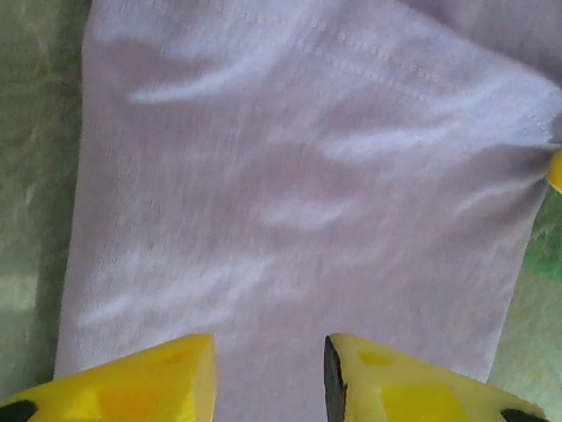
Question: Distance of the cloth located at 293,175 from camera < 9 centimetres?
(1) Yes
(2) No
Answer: 2

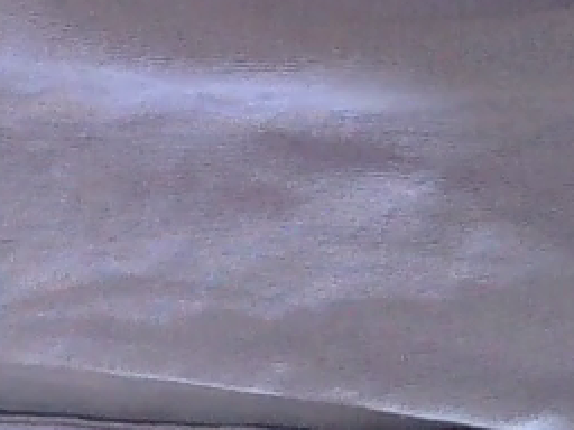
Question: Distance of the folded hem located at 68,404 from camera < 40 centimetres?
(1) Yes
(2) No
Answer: 1

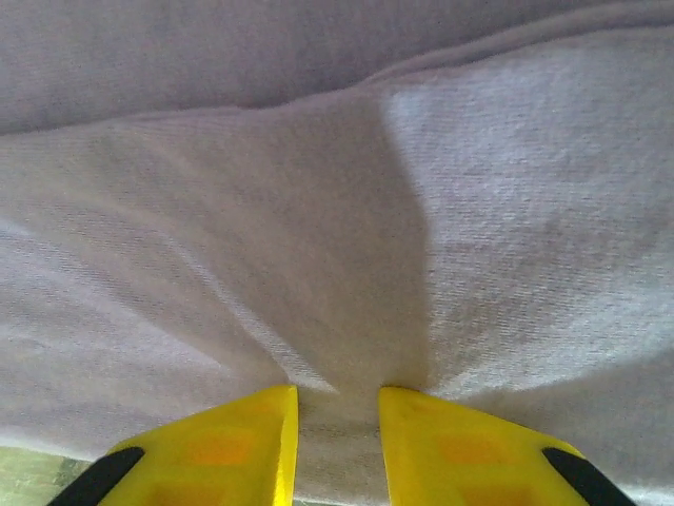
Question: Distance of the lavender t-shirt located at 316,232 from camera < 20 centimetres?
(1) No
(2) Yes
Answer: 2

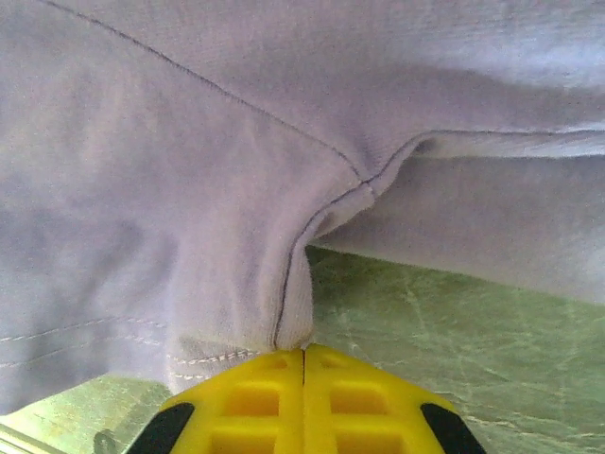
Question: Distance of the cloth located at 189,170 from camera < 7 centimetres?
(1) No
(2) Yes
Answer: 1

